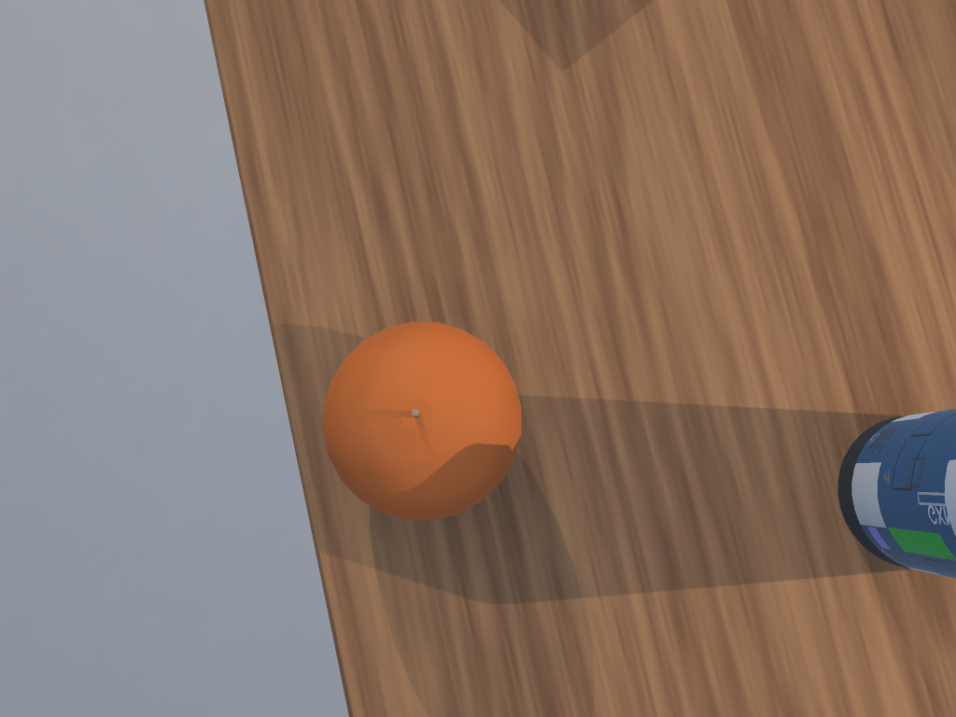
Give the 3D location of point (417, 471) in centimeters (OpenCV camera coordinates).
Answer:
(-2.1, 4.0, 32.5)

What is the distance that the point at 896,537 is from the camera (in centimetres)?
34.6

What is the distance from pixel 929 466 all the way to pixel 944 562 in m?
0.037

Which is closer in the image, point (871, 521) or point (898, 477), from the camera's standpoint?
point (898, 477)

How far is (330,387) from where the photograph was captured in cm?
34.6

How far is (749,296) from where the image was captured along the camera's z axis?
1.319 feet

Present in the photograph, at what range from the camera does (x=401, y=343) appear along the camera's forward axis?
33.6 cm

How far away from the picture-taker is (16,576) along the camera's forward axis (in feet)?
4.277

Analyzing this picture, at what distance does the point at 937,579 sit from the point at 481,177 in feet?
0.856

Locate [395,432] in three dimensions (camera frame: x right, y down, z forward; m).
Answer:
(-0.029, 0.026, 0.324)

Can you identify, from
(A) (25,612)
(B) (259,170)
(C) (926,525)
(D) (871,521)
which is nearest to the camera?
(C) (926,525)

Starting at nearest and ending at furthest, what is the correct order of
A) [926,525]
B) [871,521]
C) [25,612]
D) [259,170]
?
[926,525] → [871,521] → [259,170] → [25,612]

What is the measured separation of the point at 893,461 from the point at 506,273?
0.569 ft

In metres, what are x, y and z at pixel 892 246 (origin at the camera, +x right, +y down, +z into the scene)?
(0.184, -0.050, 0.405)

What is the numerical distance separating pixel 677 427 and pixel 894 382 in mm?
97

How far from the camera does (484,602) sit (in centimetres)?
38.5

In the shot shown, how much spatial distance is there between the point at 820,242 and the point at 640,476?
13.2 cm

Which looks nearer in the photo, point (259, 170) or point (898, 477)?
point (898, 477)

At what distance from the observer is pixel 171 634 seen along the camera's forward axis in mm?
1294

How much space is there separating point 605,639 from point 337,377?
15.8cm

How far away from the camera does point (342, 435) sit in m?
0.333

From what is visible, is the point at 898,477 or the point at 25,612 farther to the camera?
the point at 25,612

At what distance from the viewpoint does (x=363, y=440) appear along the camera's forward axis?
1.073ft
